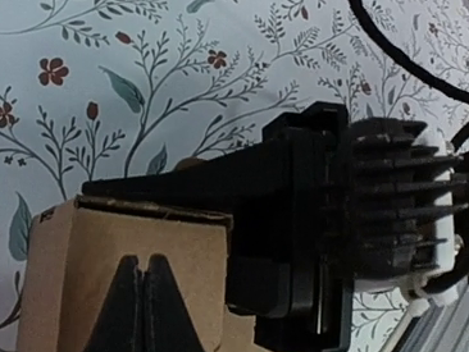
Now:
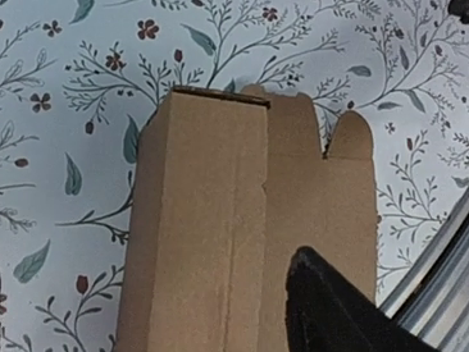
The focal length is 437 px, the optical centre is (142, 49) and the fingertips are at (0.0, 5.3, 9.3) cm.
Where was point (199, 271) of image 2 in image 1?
out of view
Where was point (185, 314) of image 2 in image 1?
out of view
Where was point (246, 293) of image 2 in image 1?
out of view
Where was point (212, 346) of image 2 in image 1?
out of view
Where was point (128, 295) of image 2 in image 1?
out of view
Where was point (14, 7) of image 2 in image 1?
out of view
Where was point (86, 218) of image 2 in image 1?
out of view
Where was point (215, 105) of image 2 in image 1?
[146, 229]
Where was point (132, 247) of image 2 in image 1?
out of view
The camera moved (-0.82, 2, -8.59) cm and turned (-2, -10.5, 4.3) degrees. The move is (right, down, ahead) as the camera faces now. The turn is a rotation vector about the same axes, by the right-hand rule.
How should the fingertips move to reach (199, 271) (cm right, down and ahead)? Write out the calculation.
In image 1: out of view, so can't triangulate
Depth by eye ≈ 16.9 cm
Right of the camera ≈ 2.4 cm
Down from the camera ≈ 9.4 cm
From the fingertips = (right, down, depth) − fingertips = (2.4, 9.4, 16.9) − (0.0, 5.3, 9.3) = (2.4, 4.1, 7.6) cm
Would the fingertips close on that exact spot? no
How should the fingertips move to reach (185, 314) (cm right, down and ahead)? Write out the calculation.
In image 1: out of view, so can't triangulate
Depth by eye ≈ 16.0 cm
Right of the camera ≈ 1.8 cm
Down from the camera ≈ 11.1 cm
From the fingertips = (right, down, depth) − fingertips = (1.8, 11.1, 16.0) − (0.0, 5.3, 9.3) = (1.8, 5.8, 6.7) cm
Would the fingertips close on that exact spot? no
